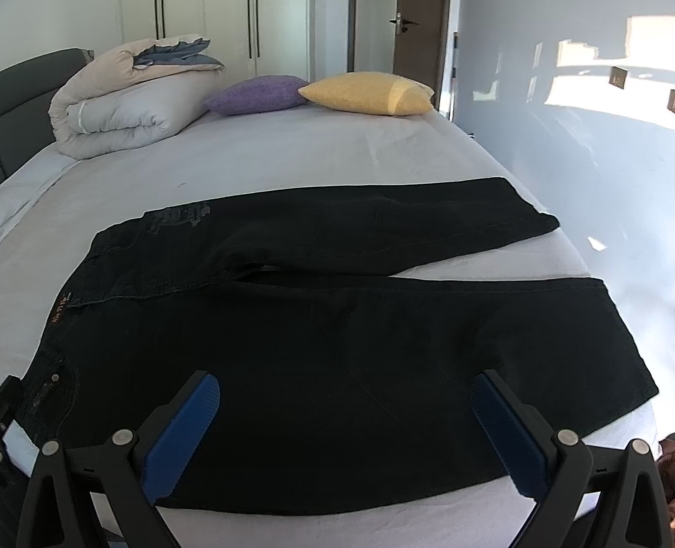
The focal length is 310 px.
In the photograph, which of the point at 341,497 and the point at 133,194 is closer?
the point at 341,497

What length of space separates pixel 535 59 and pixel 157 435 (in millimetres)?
2237

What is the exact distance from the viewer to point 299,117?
3.019ft

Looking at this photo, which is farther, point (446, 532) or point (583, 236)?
point (583, 236)

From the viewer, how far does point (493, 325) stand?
0.964 ft

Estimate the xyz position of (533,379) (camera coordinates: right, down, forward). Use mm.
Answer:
(192, 103, 244)

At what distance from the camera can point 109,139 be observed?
0.847 metres

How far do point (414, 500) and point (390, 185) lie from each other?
0.474m

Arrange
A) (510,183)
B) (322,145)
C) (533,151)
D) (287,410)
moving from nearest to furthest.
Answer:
(287,410), (510,183), (322,145), (533,151)

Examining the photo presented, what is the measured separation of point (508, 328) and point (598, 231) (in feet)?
4.072

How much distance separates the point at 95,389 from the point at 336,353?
10.48 inches

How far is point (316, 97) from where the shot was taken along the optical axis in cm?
91.8

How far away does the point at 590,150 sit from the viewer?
993mm

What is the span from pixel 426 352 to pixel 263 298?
0.588ft

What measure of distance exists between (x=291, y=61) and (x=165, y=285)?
252.2 centimetres

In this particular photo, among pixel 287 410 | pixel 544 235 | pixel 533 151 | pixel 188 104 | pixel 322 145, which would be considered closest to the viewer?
pixel 287 410

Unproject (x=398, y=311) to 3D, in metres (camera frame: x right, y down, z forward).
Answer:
(0.063, 0.038, 0.309)

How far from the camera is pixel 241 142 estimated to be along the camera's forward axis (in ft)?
2.446

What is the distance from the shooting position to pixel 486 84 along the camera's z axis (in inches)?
76.85

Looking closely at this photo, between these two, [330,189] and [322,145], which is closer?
[330,189]

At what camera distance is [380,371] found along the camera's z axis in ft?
0.870

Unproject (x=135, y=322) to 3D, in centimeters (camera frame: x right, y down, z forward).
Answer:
(-23.7, 5.5, 30.2)

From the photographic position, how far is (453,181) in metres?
0.543
